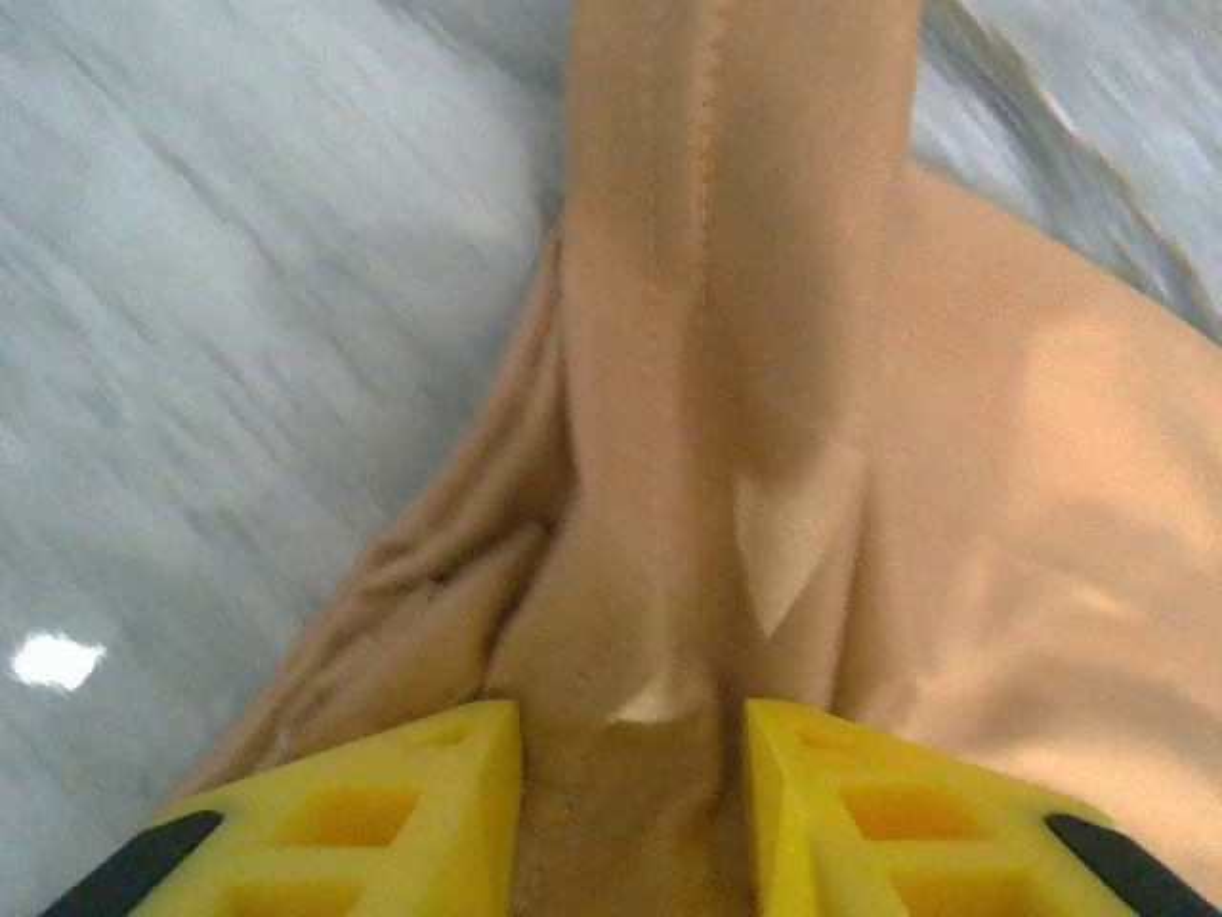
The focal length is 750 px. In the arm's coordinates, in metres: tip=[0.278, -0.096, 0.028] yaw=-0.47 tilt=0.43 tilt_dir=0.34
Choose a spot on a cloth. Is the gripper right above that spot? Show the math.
Cloth: at (825, 438)
Where the gripper would land: (627, 735)
Error right in the image ≈ 0.026 m
Error up in the image ≈ 0.037 m
Image right, in the arm's axes = (cos(yaw), sin(yaw)) = (cos(-0.47), sin(-0.47)) = (0.892, -0.453)
Image up, in the arm's axes = (-sin(yaw), cos(yaw)) = (0.453, 0.892)
Move = error right × image right + error up × image up = 0.026 × (0.892, -0.453) + 0.037 × (0.453, 0.892) = (0.040, 0.021) m
Target = tip + move = (0.278, -0.096) + (0.040, 0.021) = (0.318, -0.075) m
Distance to move = √(0.040² + 0.021²) = 0.045 m
Lined up (within 0.02 m)? 0.045 ≥ 0.02, so no
